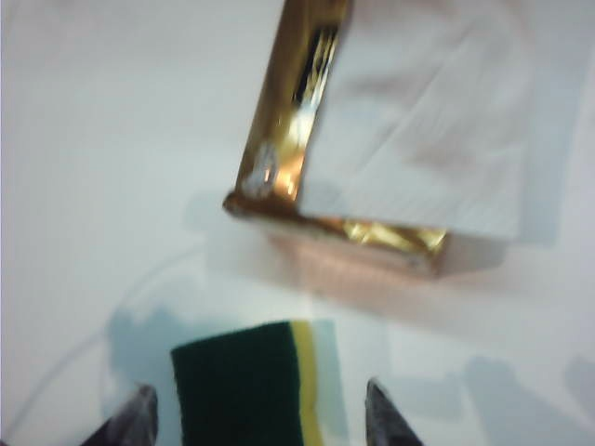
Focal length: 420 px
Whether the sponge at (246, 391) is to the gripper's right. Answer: no
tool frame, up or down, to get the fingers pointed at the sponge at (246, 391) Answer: down
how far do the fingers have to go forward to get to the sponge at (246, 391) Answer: 6.9 centimeters
